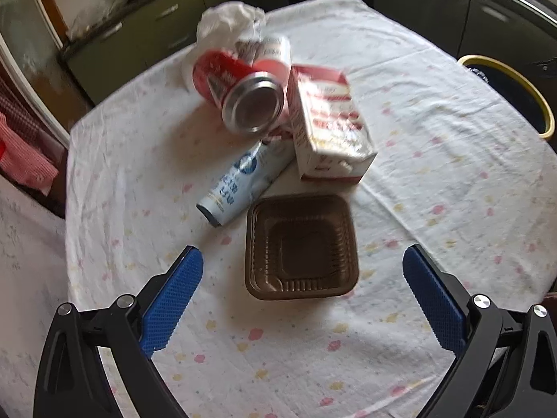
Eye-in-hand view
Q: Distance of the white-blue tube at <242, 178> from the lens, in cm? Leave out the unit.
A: 18.1
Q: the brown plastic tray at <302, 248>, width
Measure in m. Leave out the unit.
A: 0.070
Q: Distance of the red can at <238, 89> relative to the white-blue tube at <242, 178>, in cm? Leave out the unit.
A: 7.3
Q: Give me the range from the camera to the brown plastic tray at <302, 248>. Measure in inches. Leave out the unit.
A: 6.9
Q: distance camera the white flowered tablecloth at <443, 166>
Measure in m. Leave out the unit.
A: 0.196
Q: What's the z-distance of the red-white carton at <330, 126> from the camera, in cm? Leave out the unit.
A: 18.0
